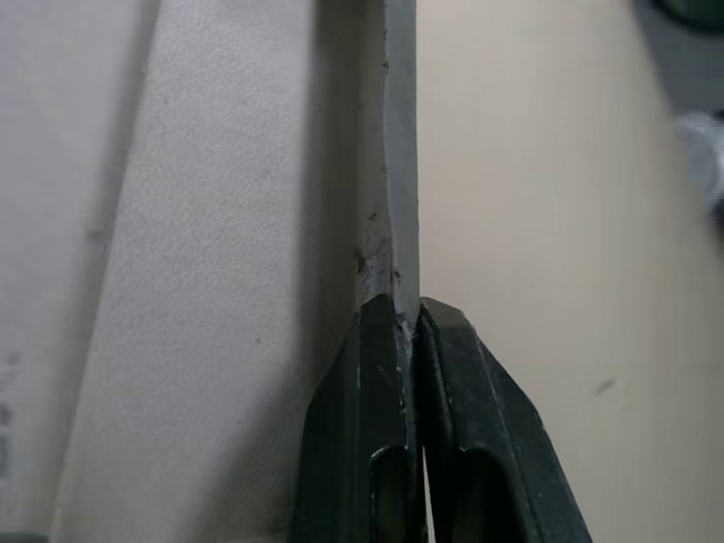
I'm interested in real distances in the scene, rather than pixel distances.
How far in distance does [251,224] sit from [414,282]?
0.040 metres

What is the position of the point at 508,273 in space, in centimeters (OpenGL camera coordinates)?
(4.0, 0.0, -12.3)

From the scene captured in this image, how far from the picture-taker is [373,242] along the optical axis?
9.5cm

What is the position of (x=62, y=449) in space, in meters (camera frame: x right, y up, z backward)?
(-0.052, -0.031, -0.078)

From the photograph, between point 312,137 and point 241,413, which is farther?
point 312,137

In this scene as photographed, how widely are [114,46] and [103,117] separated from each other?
0.020 meters

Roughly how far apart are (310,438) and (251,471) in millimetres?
27

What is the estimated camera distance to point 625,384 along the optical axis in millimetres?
122

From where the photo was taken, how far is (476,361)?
0.069 m

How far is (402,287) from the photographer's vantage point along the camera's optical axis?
84 mm

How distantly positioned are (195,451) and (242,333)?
2.4 cm

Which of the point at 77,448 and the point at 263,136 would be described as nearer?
the point at 77,448

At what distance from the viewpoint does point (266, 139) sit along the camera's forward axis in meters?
0.109

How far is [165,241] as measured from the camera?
94 mm

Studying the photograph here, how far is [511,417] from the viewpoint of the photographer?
6.3cm

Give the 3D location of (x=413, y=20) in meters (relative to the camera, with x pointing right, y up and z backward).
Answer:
(0.012, 0.059, -0.103)

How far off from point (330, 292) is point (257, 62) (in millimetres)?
64

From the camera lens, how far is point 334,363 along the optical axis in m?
0.071

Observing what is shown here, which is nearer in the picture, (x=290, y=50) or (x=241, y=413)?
(x=241, y=413)

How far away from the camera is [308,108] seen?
0.379 feet
